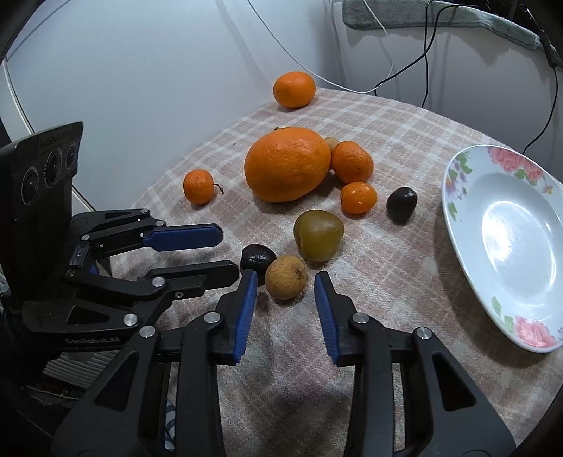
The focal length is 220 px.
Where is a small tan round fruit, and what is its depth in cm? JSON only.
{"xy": [286, 275], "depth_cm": 12.2}
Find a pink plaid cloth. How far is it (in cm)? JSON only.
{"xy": [284, 400], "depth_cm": 9.2}
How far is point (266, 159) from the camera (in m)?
0.155
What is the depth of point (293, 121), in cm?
29.5
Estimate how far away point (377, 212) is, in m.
0.160
